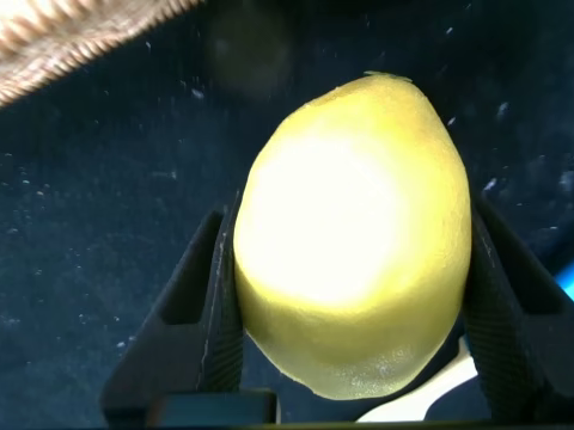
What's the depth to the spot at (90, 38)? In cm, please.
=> 11.3cm.
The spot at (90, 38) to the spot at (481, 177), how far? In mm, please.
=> 134mm.
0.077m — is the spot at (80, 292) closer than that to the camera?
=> No.
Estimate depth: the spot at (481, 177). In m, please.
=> 0.137m.
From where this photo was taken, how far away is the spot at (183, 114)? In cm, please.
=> 13.1cm.
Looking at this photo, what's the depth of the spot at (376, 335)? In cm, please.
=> 8.7cm.
